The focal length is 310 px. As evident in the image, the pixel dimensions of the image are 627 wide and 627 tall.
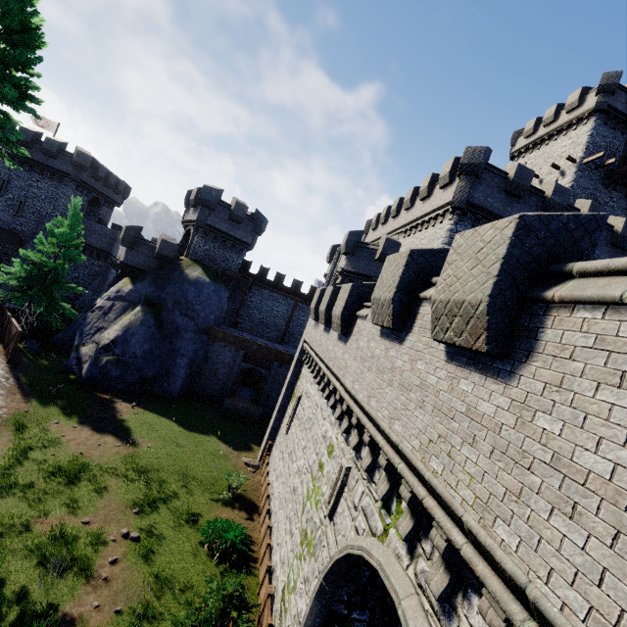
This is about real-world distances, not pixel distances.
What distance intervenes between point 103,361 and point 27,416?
21.1ft

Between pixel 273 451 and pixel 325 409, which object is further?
pixel 273 451

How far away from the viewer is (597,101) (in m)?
27.9

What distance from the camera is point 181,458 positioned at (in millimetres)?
17047

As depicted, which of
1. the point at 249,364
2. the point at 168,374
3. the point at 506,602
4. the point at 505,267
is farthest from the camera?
the point at 249,364

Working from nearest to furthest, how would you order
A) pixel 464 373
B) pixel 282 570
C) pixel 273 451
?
pixel 464 373, pixel 282 570, pixel 273 451

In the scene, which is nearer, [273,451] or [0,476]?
[0,476]

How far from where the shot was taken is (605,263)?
3.21m

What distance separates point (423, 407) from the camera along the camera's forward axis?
5.25 meters

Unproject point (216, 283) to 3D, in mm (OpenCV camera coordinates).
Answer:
(-8565, -2626, 27547)

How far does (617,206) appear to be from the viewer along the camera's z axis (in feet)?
94.8

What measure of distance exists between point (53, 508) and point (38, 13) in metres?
20.5

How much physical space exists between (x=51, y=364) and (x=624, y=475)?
28738 mm

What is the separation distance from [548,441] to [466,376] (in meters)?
1.46

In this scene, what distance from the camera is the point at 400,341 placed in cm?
691

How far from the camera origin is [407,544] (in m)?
5.20

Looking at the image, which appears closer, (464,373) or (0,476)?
(464,373)

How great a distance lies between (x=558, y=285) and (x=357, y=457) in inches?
244

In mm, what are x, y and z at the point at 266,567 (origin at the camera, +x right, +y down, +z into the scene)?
(-1653, 9028, 11133)

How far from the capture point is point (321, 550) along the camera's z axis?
8.05m

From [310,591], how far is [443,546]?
5.80 meters

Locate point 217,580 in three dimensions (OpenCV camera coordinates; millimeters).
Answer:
(-3002, 8389, 9852)

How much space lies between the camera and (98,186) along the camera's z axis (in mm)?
37688
